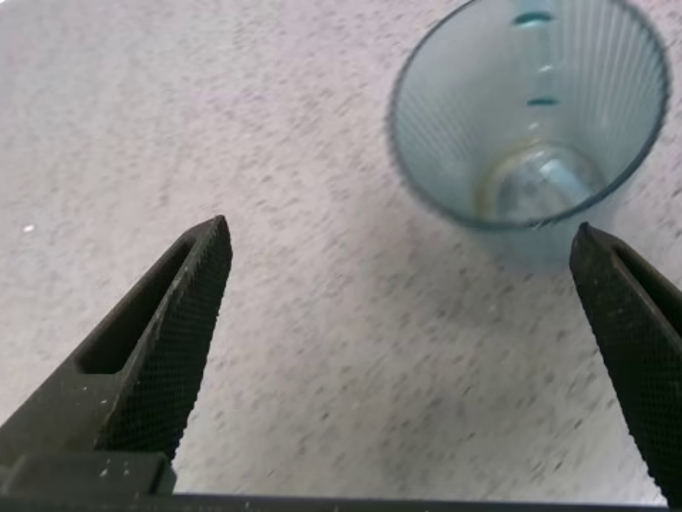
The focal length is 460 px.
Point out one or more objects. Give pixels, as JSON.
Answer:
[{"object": "cup", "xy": [527, 121]}]

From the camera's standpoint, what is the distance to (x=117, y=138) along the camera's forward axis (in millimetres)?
408

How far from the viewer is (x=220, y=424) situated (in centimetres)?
29.8

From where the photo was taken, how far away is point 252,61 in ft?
1.16

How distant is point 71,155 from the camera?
43.5 cm

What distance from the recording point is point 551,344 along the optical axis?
8.61 inches

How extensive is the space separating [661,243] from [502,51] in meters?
0.12

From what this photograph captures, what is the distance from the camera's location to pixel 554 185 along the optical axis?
23.3 centimetres

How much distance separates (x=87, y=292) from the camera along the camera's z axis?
38.6 cm

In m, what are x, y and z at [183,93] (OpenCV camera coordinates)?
(-0.129, -0.134, 0.381)

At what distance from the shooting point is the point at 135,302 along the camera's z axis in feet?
0.29

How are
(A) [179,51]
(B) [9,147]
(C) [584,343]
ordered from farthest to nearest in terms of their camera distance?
(B) [9,147], (A) [179,51], (C) [584,343]

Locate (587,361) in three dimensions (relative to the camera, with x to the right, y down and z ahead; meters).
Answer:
(0.116, 0.050, 0.210)

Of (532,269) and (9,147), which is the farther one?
(9,147)

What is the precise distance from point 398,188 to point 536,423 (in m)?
0.15

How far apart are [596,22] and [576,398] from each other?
6.28 inches

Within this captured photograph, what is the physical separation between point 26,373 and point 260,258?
0.25 meters

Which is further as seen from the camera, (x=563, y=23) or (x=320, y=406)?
(x=320, y=406)
